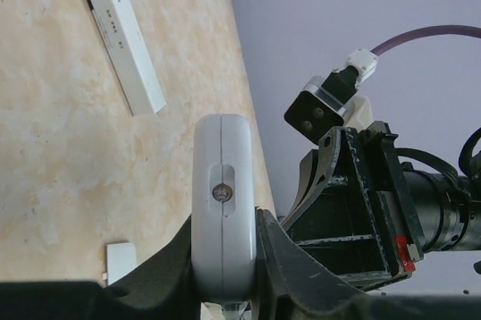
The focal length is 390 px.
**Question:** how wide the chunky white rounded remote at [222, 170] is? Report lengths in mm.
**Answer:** 16 mm

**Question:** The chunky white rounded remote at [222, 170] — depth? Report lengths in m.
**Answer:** 0.104 m

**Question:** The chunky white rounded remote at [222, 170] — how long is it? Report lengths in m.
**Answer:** 0.051 m

